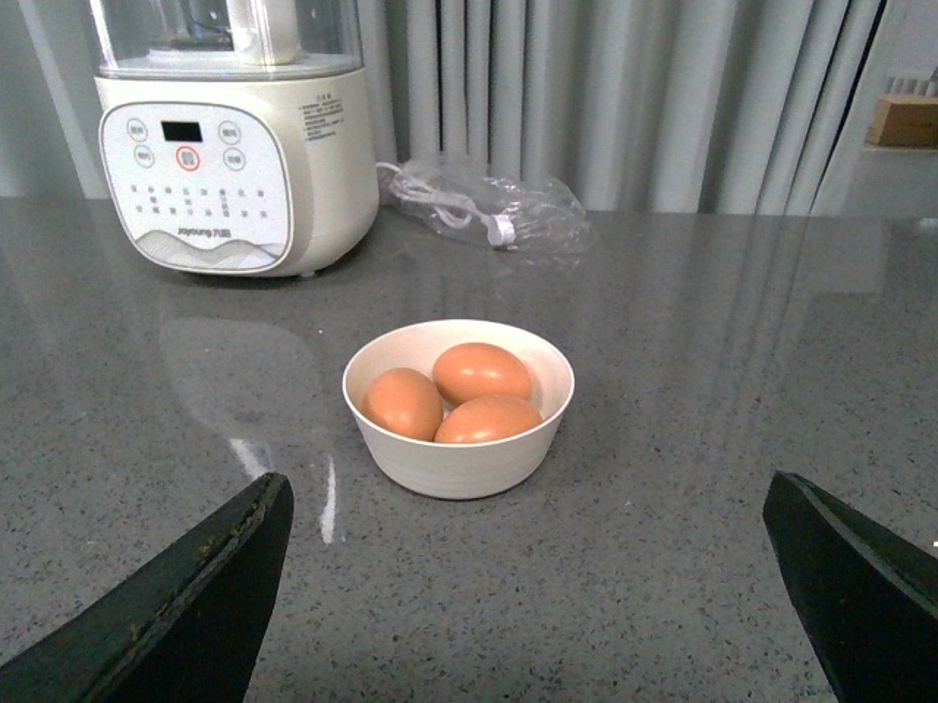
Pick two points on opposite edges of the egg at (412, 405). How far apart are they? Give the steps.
Physical size ≈ 4.2 cm
Opposite edges: (370, 386), (442, 419)
Apparent size = √((442 - 370)² + (419 - 386)²) = 79 px
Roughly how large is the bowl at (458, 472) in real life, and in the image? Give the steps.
Physical size ≈ 10.8 cm
Opposite edges: (351, 409), (564, 409)
Apparent size = 564 - 351 = 213 px
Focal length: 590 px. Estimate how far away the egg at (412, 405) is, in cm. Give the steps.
Distance = focal length · physical size / apparent size = 590 · 4.2 / 79 = 31.4 cm
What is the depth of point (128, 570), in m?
0.251
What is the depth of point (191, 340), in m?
0.428
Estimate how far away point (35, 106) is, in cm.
71.1
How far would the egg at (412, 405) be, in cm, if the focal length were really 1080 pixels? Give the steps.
Distance = focal length · physical size / apparent size = 1080 · 4.2 / 79 = 57.4 cm
